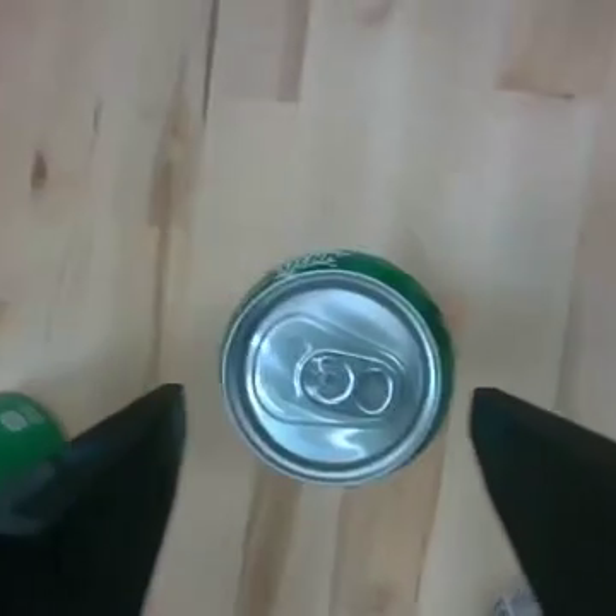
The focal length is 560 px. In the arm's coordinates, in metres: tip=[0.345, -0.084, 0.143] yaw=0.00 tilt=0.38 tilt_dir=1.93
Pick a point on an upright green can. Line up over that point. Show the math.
Upright green can: at (337, 385)
Spot straight below the gripper: (335, 390)
Offset right in the image ≈ 0.000 m
Offset up in the image ≈ 0.002 m
Image right, in the arm's axes = (cos(yaw), sin(yaw)) = (cos(0.00), sin(0.00)) = (1.000, 0.000)
Image up, in the arm's axes = (-sin(yaw), cos(yaw)) = (0.000, 1.000)
Move = offset right × image right + offset up × image up = 0.000 × (1.000, 0.000) + 0.002 × (0.000, 1.000) = (0.000, 0.002) m
New position = tip + move = (0.345, -0.084) + (0.000, 0.002) = (0.345, -0.082) m
Length of the move = √(0.000² + 0.002²) = 0.002 m
Already lined up (within 0.02 m)? 0.002 < 0.02, so yes
